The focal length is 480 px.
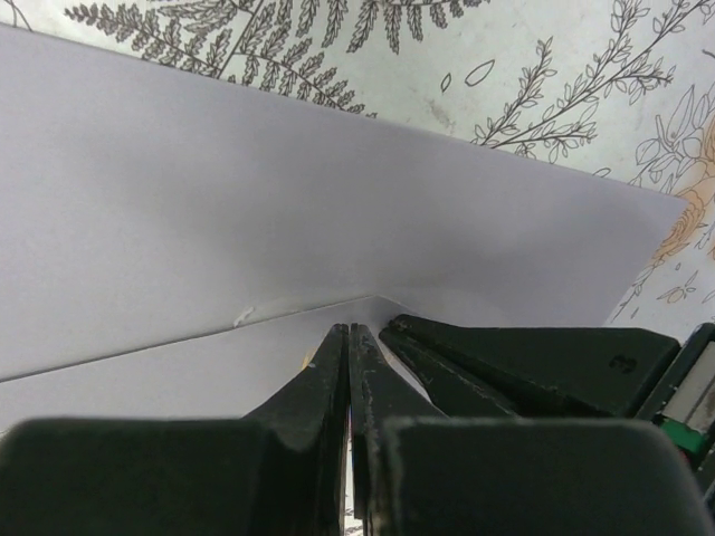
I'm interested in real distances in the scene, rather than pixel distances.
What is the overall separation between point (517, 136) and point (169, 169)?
0.093 m

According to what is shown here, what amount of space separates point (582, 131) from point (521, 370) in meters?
0.075

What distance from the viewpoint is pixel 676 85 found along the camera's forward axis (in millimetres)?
144

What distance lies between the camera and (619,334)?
109 mm

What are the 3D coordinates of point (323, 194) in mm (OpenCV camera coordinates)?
(-9, -19, 128)

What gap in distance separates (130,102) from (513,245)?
0.118 metres

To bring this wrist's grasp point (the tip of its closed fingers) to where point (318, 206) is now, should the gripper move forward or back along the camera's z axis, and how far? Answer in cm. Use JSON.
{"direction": "back", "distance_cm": 2.0}

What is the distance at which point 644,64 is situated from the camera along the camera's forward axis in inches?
5.35

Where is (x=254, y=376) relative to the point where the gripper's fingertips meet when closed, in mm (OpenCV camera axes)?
(-31, 15, 8)

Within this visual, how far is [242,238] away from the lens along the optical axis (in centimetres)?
12.8

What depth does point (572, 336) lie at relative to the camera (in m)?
0.115

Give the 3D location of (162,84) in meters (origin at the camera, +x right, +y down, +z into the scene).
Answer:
(-0.041, -0.039, 0.101)

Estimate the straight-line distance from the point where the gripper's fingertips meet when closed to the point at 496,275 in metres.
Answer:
0.055

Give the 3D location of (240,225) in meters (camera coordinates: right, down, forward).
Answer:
(-0.030, -0.011, 0.125)

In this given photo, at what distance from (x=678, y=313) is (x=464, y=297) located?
120 mm

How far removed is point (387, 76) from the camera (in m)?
0.115

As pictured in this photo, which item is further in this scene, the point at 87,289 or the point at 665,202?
the point at 665,202

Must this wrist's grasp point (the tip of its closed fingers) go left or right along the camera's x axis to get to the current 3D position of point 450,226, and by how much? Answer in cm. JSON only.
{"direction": "right", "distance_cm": 3.1}

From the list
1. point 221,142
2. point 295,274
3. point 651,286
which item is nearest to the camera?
point 221,142

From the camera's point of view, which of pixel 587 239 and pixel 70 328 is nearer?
pixel 70 328

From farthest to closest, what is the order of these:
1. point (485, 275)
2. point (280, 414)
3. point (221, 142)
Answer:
point (485, 275) > point (221, 142) > point (280, 414)

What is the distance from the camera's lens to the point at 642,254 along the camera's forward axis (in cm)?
18.4

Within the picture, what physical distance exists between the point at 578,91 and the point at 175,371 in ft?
0.465

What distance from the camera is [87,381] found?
5.41 inches

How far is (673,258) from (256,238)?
165 millimetres

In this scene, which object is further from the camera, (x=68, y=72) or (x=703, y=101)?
(x=703, y=101)

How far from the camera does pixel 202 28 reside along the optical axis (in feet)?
0.321
